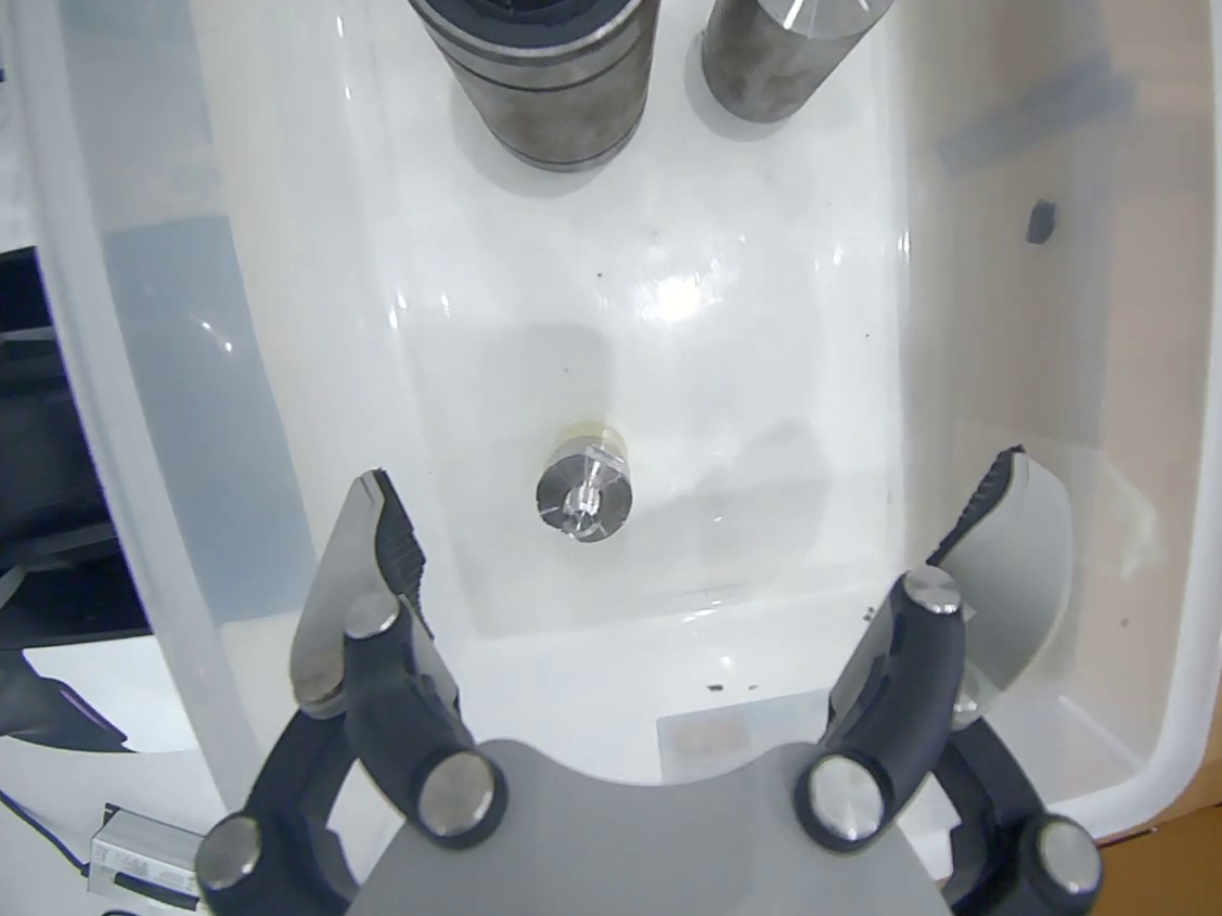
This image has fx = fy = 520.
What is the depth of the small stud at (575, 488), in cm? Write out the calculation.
Actual size ~ 2.4 cm
Edges: (536, 495), (630, 480)
Size in the image = sqrt((630 - 536)**2 + (495 - 480)**2) = 95 px
Distance from the camera = focal length * actual size / size in the image = 520 * 2.4 / 95 = 13.1 cm
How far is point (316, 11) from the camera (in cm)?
14.3
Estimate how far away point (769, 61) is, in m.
0.124
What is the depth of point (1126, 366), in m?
0.105
